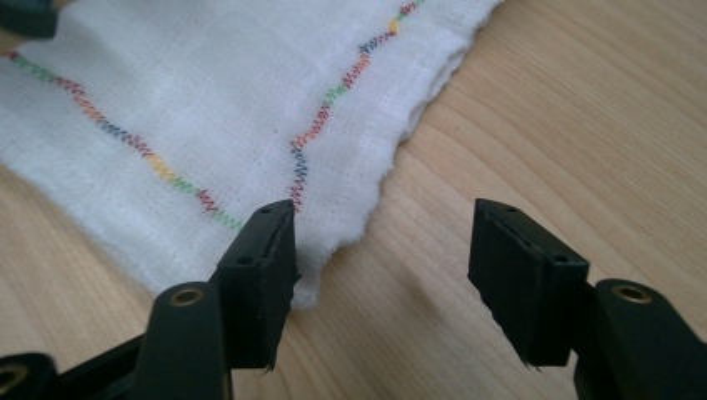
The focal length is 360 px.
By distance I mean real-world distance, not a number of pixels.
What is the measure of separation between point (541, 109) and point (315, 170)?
0.112 m

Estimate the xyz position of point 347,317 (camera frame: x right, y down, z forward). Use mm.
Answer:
(-2, 38, 117)

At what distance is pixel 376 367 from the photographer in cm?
11.2

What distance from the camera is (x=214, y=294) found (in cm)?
6.3

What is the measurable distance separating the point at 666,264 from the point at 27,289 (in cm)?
22.1

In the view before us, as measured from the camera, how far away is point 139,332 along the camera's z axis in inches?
4.26

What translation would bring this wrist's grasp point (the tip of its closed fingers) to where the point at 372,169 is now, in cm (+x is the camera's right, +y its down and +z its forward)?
(-0.2, -1.7, 1.4)

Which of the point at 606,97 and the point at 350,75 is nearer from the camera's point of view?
the point at 350,75

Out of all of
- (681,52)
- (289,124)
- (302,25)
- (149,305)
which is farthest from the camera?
(681,52)

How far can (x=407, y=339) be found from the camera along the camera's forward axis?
0.382 ft

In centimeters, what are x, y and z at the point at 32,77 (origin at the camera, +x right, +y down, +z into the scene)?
(-12.0, -4.6, 13.5)

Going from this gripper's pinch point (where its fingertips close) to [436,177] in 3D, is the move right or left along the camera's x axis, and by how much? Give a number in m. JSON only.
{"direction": "right", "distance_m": 0.024}

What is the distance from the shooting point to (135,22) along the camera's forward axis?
0.479 feet

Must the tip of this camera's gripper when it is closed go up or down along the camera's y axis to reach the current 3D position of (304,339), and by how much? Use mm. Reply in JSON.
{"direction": "down", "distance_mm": 37}

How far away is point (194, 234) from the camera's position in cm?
10.1

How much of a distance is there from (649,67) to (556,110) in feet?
0.224

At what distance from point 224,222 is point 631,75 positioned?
0.672ft

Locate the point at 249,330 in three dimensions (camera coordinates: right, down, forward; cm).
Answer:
(-1.9, 2.4, 6.7)

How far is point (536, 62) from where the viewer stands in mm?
177

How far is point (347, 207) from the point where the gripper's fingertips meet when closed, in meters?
0.011

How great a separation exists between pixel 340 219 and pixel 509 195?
7.3 centimetres

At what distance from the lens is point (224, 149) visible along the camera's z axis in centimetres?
12.0

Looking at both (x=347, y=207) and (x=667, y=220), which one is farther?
(x=667, y=220)

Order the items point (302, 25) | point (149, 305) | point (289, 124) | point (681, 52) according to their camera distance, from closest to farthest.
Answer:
point (149, 305), point (289, 124), point (302, 25), point (681, 52)

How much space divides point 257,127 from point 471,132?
0.289ft

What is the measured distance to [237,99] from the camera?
0.465 ft

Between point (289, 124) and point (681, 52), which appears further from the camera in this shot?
point (681, 52)
